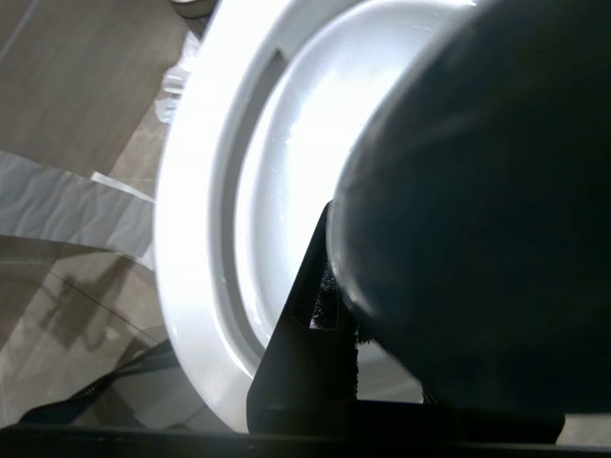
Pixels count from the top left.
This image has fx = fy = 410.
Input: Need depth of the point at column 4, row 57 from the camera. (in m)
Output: 0.546
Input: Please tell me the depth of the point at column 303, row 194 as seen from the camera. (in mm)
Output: 436
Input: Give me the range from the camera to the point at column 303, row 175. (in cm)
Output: 43.4
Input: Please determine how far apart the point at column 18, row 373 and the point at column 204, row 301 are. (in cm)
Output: 71.0
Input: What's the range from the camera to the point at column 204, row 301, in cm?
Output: 31.5
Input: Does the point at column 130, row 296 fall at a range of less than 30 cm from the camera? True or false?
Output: False.
